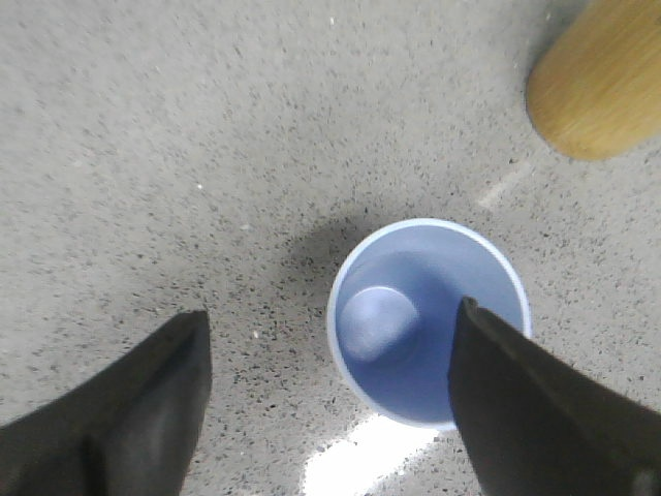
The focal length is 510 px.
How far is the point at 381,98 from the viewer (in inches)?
12.82

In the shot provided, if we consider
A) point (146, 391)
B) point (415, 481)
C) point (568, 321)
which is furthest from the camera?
point (568, 321)

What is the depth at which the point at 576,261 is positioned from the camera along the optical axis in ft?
1.03

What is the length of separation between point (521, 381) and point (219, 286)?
0.742 ft

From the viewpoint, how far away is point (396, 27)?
1.107ft

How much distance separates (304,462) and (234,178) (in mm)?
164

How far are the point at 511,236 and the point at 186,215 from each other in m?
0.20

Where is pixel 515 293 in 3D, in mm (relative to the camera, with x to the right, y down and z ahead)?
(72, 27, 197)

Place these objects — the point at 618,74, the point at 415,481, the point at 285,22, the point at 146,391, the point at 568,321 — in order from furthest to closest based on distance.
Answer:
the point at 285,22
the point at 568,321
the point at 415,481
the point at 618,74
the point at 146,391

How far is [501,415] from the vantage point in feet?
0.30

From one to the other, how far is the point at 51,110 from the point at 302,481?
25.6cm

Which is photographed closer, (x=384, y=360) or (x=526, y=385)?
(x=526, y=385)

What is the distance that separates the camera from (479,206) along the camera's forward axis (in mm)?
315

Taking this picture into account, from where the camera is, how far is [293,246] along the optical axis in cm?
29.9

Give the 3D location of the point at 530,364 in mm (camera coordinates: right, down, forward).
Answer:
(33, 23, 85)

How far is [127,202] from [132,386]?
23.6 centimetres

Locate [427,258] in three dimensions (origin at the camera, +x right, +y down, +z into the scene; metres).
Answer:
(0.046, 0.016, 0.243)

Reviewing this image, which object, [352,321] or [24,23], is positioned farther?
[24,23]

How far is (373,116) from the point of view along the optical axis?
322 mm

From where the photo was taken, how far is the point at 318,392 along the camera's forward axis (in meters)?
0.28

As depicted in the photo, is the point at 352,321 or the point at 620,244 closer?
the point at 352,321

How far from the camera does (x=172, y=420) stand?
0.09 metres

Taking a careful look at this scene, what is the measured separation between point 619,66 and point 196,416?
24.4cm
